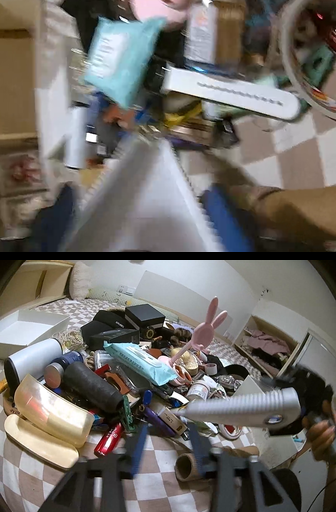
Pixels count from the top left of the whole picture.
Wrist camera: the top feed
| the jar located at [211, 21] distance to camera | 16.2 centimetres |
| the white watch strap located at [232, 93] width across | 2.2 centimetres |
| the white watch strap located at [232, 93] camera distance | 18.5 centimetres |
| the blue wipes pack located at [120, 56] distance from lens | 25.8 centimetres |
